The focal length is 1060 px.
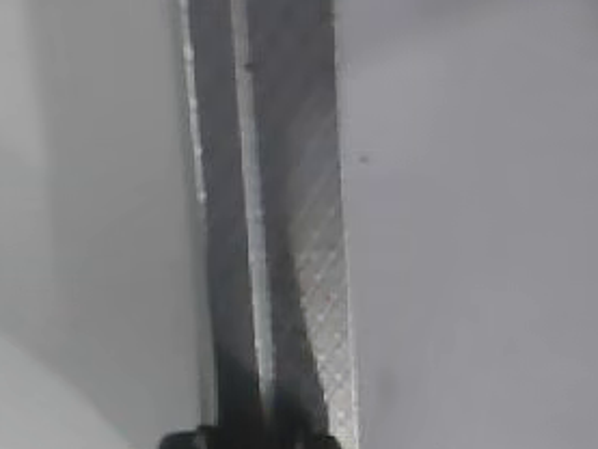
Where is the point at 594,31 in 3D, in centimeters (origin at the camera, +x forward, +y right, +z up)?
(12.1, 3.3, 2.1)

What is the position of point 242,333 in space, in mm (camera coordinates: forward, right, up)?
(121, -6, -13)

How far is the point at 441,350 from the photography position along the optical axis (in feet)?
0.42

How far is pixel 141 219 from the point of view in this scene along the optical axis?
0.12 meters

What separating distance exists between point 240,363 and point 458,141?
0.04m

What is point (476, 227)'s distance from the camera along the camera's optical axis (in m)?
0.12

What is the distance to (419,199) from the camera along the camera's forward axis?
4.84 inches

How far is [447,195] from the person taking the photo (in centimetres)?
12.3

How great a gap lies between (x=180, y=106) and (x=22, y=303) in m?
0.03

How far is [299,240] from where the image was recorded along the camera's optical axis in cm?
11.9

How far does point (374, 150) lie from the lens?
0.394ft

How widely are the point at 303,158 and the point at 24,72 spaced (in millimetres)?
32

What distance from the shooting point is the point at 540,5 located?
11.9cm

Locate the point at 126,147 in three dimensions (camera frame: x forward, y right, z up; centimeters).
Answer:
(11.7, -1.9, 0.9)

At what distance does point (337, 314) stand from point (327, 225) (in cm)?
1.1

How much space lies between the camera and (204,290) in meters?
0.12

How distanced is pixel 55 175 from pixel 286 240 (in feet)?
0.09
